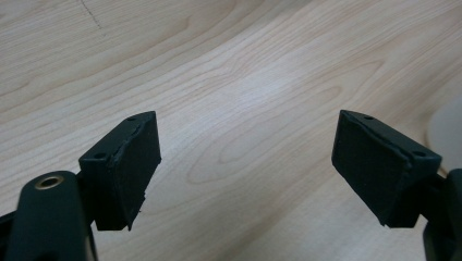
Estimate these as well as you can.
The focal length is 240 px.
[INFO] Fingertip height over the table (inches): 1.4
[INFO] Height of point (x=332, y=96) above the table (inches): 0.0
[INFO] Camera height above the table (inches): 5.3
